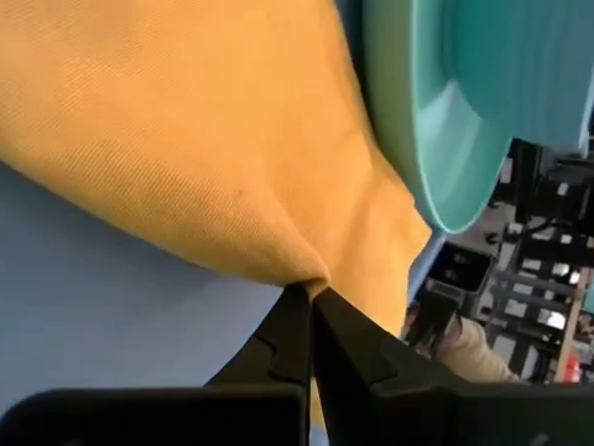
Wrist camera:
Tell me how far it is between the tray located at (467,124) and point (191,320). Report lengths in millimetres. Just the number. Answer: 248
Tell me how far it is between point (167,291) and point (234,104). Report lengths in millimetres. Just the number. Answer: 61
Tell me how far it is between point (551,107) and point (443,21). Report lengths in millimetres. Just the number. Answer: 74
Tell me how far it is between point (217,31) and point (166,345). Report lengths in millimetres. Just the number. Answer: 97
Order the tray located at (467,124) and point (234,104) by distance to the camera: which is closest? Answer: point (234,104)
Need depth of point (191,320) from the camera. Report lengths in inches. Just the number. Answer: 5
